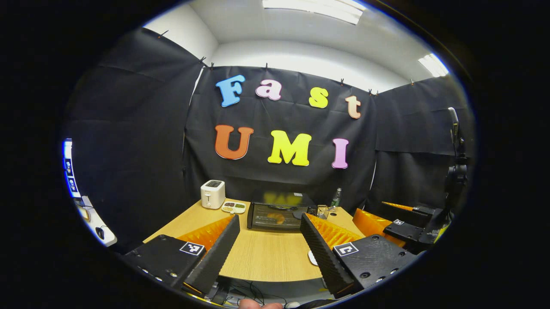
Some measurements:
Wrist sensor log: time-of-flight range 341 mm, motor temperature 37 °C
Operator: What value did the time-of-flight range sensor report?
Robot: The time-of-flight range sensor reported 341 mm.
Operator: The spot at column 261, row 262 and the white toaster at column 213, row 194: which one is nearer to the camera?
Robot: The spot at column 261, row 262.
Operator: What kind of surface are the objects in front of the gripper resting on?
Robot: A light wood-coloured table
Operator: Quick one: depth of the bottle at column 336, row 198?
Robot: Roughly 0.838 m.
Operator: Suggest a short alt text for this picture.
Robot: Fisheye view of a gripper facing a tabletop
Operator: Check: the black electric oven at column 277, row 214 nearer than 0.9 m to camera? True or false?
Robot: True.
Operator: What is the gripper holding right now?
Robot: Nothing, its jaws are open
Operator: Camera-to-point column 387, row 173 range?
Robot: Roughly 0.850 m.
